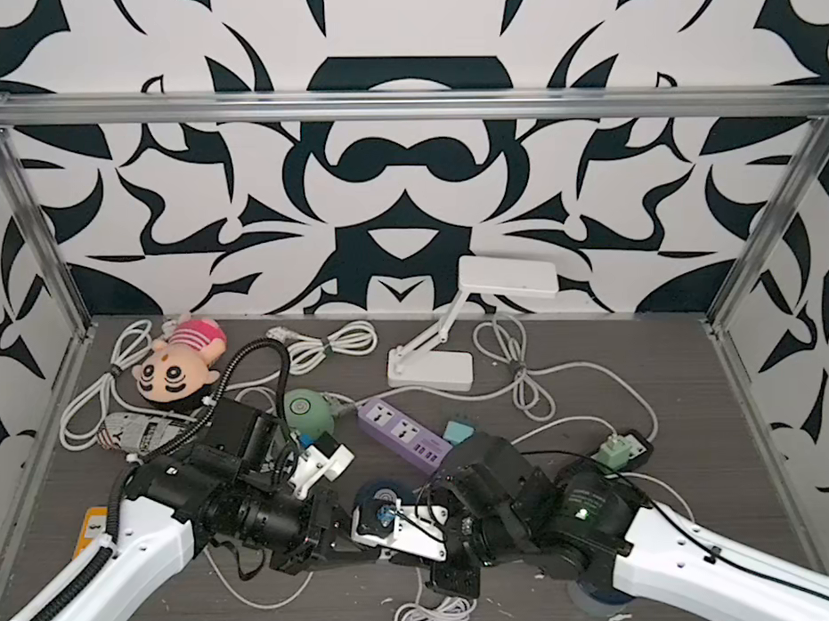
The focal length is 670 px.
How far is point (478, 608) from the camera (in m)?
0.872
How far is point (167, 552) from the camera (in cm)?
52.0
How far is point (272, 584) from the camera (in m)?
0.906
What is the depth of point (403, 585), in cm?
91.2
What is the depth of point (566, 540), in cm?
52.8
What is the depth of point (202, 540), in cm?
56.1
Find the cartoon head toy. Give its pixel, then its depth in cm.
(186, 352), 106.8 cm
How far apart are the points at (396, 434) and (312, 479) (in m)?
0.347
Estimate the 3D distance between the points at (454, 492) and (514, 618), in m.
0.375
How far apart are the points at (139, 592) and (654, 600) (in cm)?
39.5
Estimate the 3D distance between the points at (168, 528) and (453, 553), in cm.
26.4
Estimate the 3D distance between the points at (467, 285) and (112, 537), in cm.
61.2
